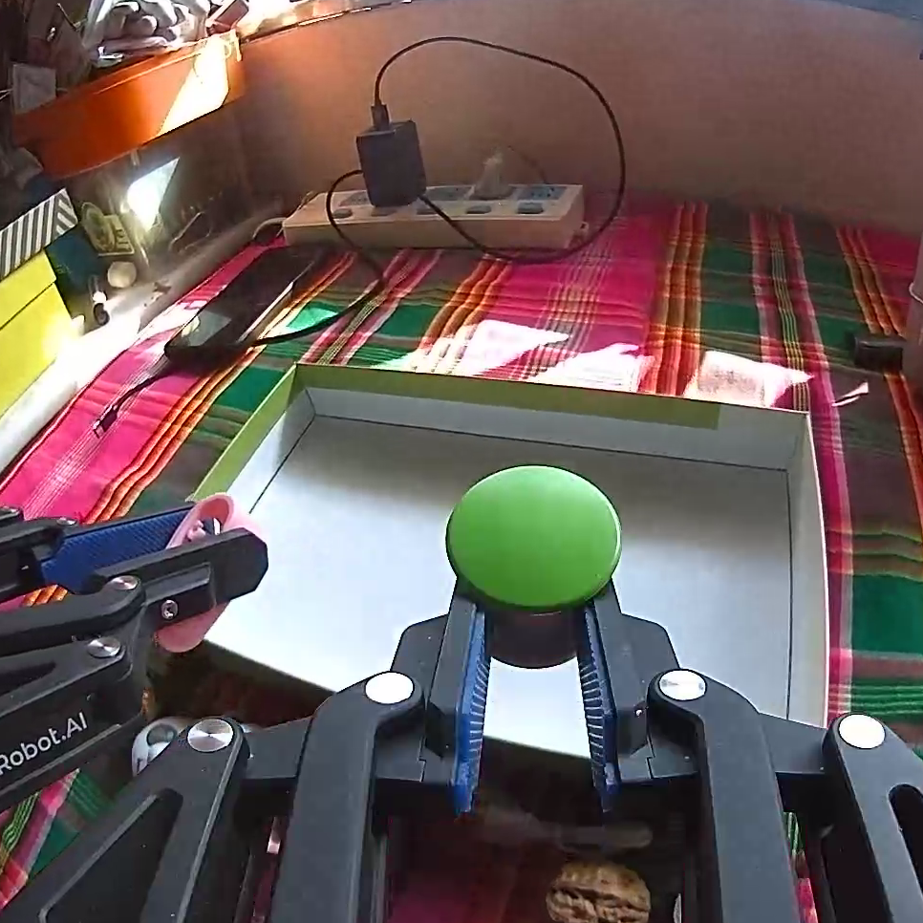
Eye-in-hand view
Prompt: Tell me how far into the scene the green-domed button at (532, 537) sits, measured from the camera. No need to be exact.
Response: 11 centimetres

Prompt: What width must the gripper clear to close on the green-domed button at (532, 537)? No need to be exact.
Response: 3 centimetres

